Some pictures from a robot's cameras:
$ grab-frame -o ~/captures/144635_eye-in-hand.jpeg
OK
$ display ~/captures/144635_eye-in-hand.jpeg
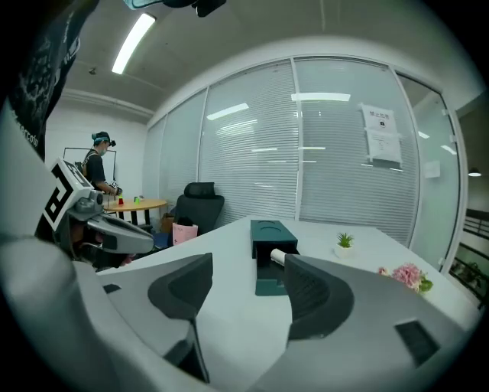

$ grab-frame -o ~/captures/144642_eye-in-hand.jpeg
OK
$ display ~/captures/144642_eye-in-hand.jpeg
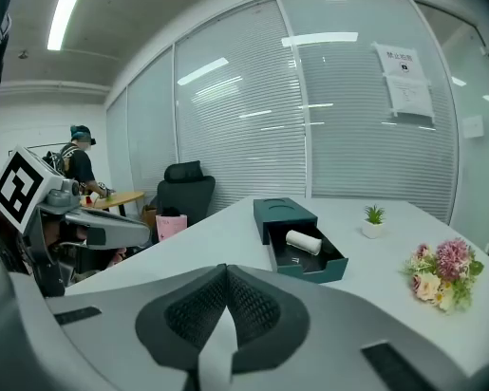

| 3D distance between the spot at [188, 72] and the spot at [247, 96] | 0.722 m |
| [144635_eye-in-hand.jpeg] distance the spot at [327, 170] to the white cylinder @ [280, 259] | 0.789 m |
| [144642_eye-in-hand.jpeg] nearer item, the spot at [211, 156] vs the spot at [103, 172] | the spot at [211, 156] |
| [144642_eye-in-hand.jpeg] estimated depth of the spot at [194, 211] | 1.018 m |
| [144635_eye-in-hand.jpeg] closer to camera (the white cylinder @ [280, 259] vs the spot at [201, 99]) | the white cylinder @ [280, 259] |
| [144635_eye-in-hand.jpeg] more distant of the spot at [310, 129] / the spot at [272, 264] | the spot at [310, 129] |
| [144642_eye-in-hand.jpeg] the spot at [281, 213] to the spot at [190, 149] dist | 1.098 m |
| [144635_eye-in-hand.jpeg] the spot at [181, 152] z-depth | 1.491 m |
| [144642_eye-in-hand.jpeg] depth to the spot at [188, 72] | 1.048 m |
